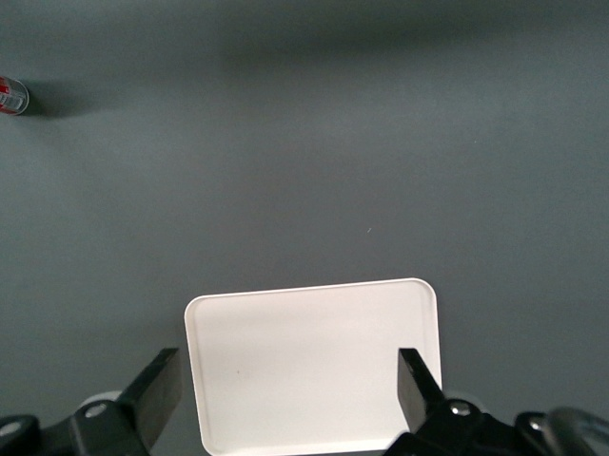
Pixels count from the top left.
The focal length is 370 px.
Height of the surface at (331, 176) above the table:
0.0 in.
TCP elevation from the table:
15.5 in.
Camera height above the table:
21.4 in.
